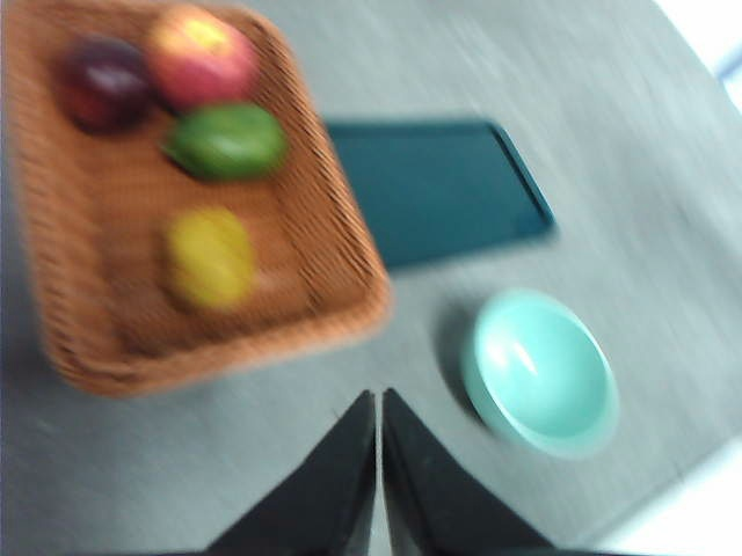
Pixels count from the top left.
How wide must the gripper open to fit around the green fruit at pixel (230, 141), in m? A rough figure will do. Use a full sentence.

The width across the green fruit at pixel (230, 141) works out to 0.05 meters.

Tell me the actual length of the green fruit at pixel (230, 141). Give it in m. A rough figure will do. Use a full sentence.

Measured end to end, the green fruit at pixel (230, 141) is approximately 0.09 meters.

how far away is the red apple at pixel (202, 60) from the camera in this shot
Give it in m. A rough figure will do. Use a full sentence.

From the lens, the red apple at pixel (202, 60) is about 0.37 meters away.

